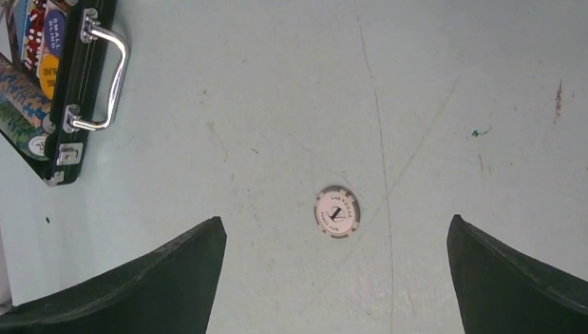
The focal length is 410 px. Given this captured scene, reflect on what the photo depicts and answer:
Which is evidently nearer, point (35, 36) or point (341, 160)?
point (341, 160)

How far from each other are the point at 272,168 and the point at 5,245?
578 millimetres

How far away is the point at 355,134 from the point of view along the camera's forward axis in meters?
0.300

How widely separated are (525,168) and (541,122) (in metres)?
0.029

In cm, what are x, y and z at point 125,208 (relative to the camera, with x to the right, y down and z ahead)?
(-19.0, 4.8, 48.7)

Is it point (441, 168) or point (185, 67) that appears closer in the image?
point (441, 168)

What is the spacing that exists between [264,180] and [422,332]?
0.176 meters

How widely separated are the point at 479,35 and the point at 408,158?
8.9 cm

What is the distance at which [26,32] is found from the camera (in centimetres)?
51.1

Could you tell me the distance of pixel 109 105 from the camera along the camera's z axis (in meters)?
0.464

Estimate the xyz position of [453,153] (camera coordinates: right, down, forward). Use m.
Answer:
(0.104, -0.009, 0.258)

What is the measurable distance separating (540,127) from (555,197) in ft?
0.139

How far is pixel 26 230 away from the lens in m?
0.646

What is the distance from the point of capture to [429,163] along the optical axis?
268mm

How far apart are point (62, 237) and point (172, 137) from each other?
280 millimetres

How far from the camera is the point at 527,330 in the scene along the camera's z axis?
0.269 feet

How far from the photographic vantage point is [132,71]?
1.468 ft

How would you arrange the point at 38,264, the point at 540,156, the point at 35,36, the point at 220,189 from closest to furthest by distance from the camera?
1. the point at 540,156
2. the point at 220,189
3. the point at 35,36
4. the point at 38,264

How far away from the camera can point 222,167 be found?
386 millimetres

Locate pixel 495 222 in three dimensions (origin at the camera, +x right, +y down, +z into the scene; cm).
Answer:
(12.8, 3.5, 24.6)

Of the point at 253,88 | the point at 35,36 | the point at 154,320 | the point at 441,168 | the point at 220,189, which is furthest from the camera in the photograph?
the point at 35,36

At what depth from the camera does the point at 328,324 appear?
1.100 ft

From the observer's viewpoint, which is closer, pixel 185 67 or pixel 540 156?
pixel 540 156
